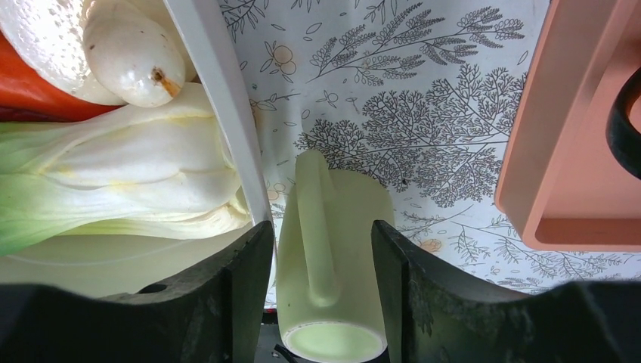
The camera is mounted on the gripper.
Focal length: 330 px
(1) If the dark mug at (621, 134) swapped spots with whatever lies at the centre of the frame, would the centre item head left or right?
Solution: Right
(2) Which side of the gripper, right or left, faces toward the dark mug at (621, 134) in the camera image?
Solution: Right
